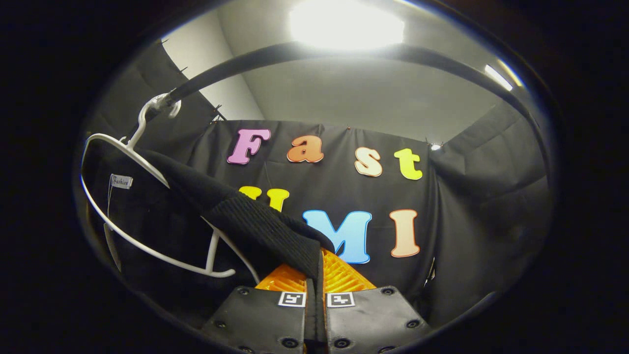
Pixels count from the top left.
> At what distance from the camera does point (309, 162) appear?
904 millimetres from the camera.
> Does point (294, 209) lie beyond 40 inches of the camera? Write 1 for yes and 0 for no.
0
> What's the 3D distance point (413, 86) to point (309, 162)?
Just about 2041 millimetres.
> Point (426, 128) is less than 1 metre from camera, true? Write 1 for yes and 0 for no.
0
